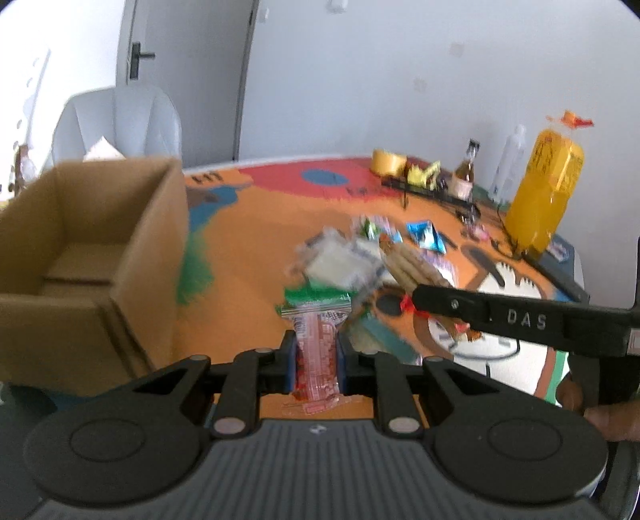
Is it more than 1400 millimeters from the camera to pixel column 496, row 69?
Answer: no
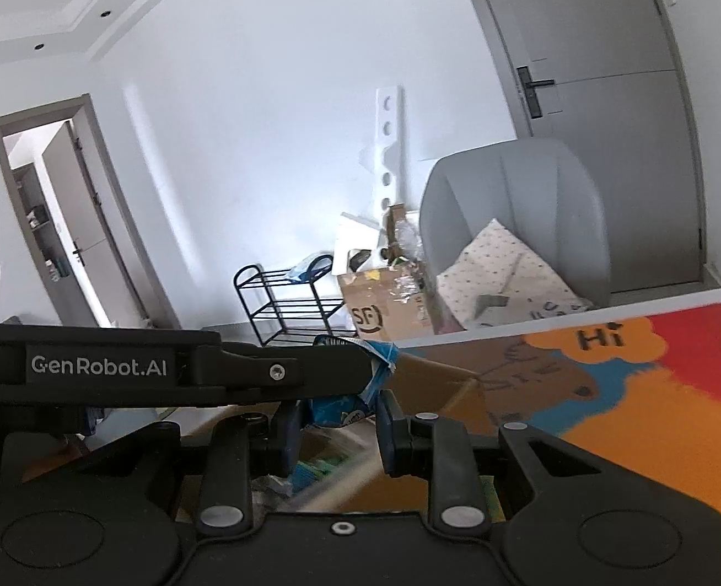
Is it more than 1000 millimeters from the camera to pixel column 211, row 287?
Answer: yes
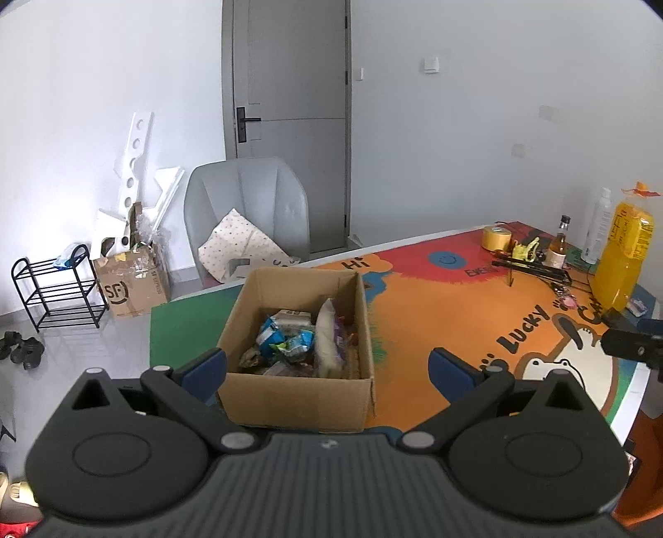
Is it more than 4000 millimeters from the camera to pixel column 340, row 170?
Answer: no
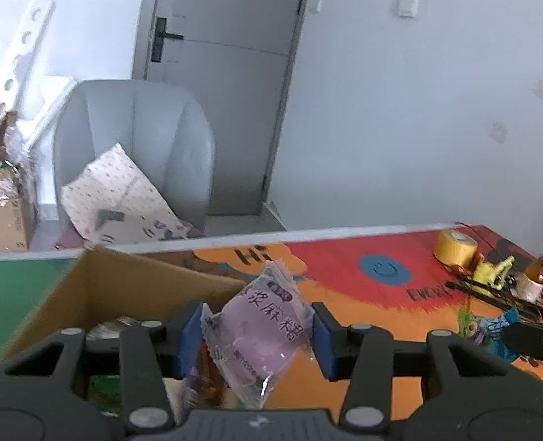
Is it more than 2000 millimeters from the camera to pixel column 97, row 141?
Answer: no
